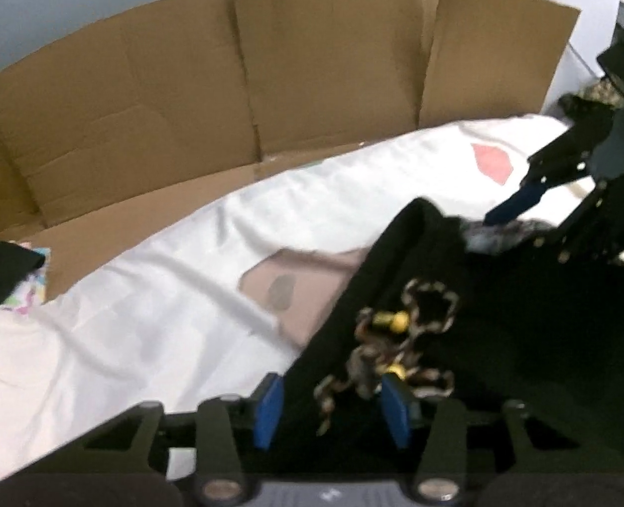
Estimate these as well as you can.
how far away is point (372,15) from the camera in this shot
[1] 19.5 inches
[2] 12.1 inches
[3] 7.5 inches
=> [2]
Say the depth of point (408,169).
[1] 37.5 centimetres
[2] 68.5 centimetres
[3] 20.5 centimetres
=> [1]
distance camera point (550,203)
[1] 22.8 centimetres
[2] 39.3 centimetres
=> [2]
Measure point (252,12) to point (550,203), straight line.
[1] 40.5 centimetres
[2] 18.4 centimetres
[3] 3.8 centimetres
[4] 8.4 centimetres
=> [1]
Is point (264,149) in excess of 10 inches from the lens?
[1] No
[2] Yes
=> [2]
